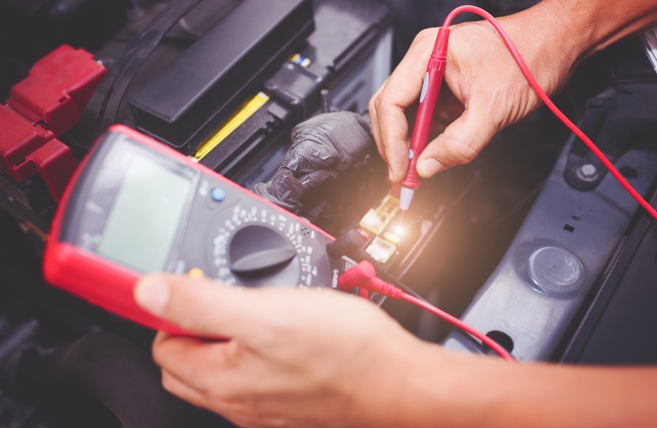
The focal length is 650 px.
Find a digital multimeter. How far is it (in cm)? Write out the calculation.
Location: (172, 228)
Opposite edges: (56, 215), (339, 261)
Apparent size = √((339 − 56)² + (261 − 215)²) = 287 px
Real size ≈ 15.8 cm
Depth = focal length × real size ÷ apparent size = 650 × 15.8 ÷ 287 = 35.8 cm
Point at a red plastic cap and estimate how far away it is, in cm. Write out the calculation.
Location: (58, 88)
Opposite edges: (25, 115), (93, 59)
Apparent size = √((93 − 25)² + (115 − 59)²) = 88 px
Real size ≈ 6.6 cm
Depth = focal length × real size ÷ apparent size = 650 × 6.6 ÷ 88 = 48.8 cm
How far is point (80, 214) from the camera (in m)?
0.33
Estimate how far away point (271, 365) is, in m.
0.33
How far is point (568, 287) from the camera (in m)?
0.41
